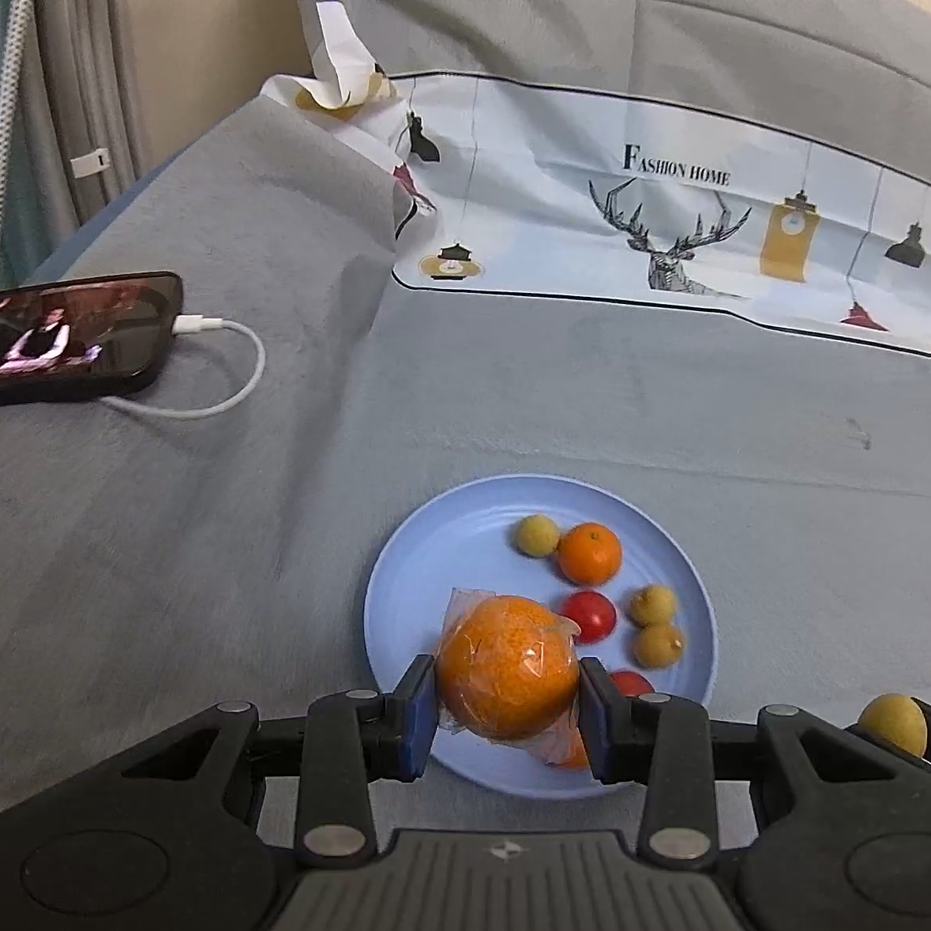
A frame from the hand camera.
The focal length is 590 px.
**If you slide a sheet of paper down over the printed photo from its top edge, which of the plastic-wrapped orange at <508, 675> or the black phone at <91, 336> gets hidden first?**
the black phone

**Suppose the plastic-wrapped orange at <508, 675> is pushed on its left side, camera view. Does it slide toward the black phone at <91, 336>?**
no

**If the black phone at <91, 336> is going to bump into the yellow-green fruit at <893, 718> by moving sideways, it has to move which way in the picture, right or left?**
right

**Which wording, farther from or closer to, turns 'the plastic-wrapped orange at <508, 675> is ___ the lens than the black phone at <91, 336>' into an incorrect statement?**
farther from

